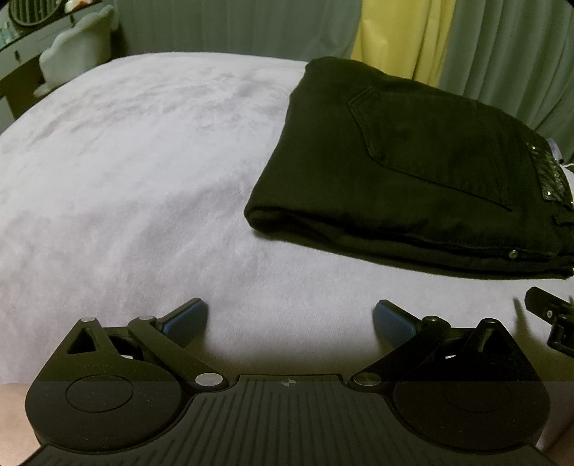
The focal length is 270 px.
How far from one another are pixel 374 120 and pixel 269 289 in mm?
163

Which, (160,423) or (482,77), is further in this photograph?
(482,77)

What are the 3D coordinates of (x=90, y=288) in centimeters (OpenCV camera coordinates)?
(-13.5, 3.5, 14.2)

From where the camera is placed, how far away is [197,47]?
0.986m

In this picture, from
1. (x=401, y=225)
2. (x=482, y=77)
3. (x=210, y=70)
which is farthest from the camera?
(x=482, y=77)

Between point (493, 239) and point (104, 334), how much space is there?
0.232 meters

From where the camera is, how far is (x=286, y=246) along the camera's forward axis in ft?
0.587

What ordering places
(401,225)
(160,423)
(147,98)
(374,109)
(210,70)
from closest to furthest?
1. (160,423)
2. (401,225)
3. (374,109)
4. (147,98)
5. (210,70)

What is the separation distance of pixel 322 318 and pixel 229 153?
6.29 inches

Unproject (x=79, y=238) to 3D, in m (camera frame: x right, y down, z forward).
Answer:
(-0.165, 0.002, 0.161)

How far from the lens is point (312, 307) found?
0.156 meters

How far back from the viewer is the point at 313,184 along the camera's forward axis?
0.157m

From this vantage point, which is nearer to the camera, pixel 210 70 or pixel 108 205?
pixel 108 205

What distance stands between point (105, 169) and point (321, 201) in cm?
21.3

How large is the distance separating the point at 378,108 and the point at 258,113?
0.425ft

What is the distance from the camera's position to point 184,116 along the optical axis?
0.265 metres

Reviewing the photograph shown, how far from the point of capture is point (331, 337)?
0.145 metres

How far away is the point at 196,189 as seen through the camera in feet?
0.646

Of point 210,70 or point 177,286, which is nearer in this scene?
point 177,286

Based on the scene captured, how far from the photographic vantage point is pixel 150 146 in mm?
231

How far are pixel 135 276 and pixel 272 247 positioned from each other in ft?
0.312

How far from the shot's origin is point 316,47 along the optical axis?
82.5 cm

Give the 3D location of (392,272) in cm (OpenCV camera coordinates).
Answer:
(7.0, 2.4, 17.1)
